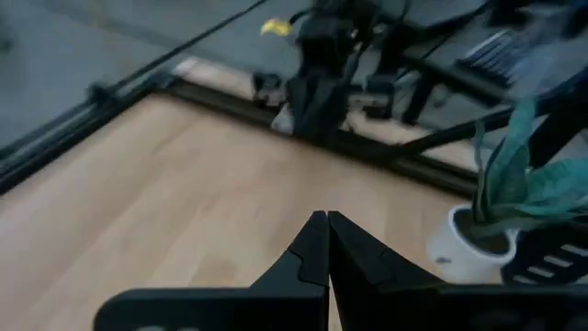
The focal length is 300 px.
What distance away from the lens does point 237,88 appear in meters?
0.699

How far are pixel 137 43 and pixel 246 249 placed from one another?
265.5 centimetres

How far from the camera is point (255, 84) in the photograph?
1.349ft

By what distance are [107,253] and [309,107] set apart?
0.322 metres

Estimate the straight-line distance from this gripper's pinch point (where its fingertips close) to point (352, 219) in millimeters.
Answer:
398

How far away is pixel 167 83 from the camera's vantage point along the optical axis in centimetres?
66.2

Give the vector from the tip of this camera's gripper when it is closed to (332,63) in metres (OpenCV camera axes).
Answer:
(0.034, -0.150, 0.261)

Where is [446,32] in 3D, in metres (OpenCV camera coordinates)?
(0.496, -0.451, 0.978)

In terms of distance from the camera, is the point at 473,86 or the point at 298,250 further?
the point at 473,86

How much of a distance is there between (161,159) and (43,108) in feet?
5.966

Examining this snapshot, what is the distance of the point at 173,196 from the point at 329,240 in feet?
1.435

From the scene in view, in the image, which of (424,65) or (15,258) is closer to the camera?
(15,258)

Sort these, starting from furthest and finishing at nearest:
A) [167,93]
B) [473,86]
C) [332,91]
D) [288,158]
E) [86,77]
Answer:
1. [86,77]
2. [473,86]
3. [167,93]
4. [288,158]
5. [332,91]

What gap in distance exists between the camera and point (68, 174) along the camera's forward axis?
0.467 meters

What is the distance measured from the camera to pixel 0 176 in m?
0.428

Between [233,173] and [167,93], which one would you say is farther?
[167,93]

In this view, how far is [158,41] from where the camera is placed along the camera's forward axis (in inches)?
99.93

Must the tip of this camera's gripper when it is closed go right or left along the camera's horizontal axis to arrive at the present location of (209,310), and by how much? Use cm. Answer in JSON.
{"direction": "left", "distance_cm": 2.1}

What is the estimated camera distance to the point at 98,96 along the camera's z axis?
1.940 ft

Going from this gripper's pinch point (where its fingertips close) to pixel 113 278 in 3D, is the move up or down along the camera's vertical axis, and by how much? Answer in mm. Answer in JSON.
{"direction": "down", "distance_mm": 117}

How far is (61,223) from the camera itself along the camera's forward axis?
40.6 centimetres

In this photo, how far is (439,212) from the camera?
535 mm

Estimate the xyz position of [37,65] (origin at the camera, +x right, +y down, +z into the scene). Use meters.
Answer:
(-1.803, -0.715, 2.047)

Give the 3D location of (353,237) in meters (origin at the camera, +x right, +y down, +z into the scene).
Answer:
(0.016, 0.019, 0.082)

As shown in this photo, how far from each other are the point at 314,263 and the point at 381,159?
0.554m

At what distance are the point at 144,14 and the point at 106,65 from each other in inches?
38.27

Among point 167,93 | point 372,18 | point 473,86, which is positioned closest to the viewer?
point 372,18
